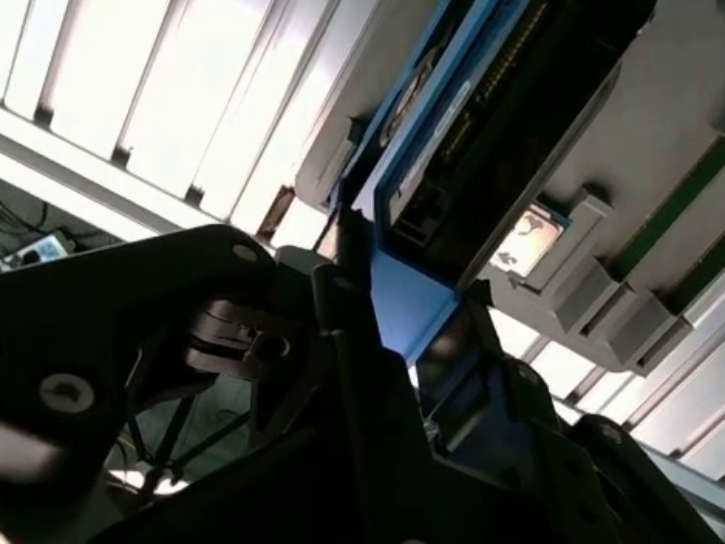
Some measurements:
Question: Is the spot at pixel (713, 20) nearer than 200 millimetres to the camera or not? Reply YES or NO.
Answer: NO

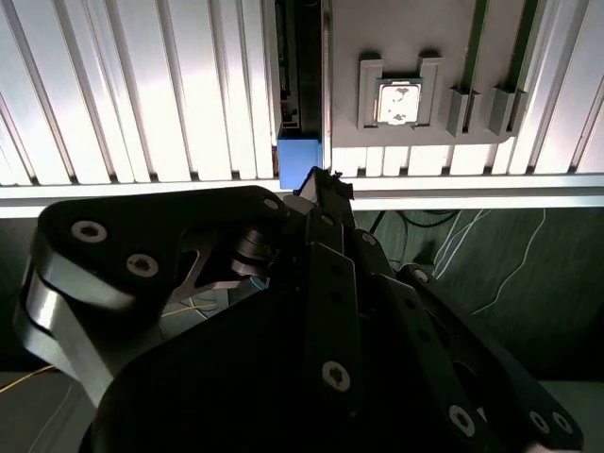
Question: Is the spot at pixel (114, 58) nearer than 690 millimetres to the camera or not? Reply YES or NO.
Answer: YES

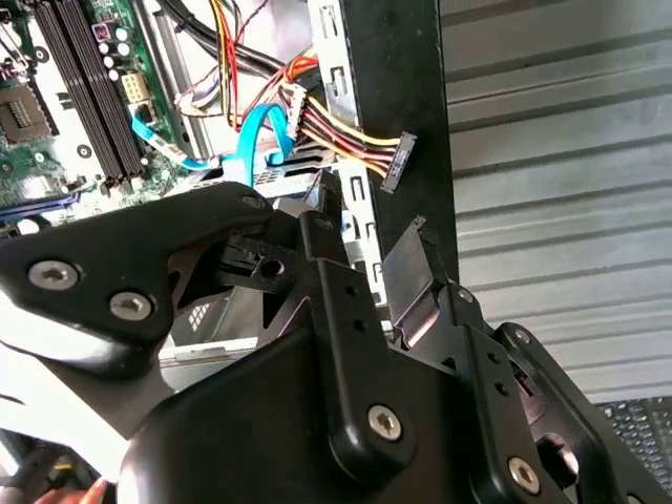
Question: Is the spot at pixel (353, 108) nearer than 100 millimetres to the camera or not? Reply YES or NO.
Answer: NO

